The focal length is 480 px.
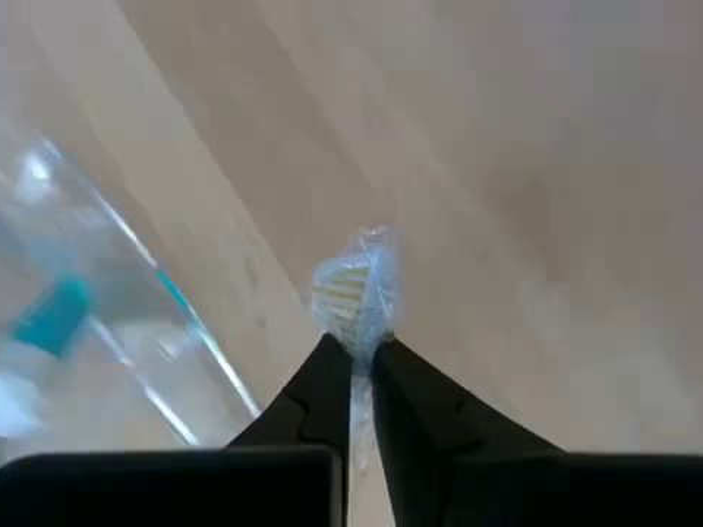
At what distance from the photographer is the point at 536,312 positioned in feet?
0.48

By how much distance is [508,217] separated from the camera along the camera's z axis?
0.14 metres

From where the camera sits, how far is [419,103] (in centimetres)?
14.4

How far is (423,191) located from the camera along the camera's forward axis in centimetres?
15.0

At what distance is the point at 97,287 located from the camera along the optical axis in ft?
0.73

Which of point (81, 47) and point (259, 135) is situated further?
point (81, 47)

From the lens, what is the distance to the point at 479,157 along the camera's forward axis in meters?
0.14

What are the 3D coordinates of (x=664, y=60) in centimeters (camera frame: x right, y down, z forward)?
(7.5, -4.9, 11.9)

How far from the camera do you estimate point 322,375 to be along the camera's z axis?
8.3 cm

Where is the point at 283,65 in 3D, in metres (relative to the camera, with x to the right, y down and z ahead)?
(-0.023, -0.067, 0.158)

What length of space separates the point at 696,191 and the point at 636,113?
24 millimetres

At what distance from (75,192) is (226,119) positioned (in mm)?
96

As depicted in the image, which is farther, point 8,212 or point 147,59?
point 8,212

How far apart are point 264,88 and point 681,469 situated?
15.7cm

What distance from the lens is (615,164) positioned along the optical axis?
128 millimetres

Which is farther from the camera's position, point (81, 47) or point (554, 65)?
point (81, 47)
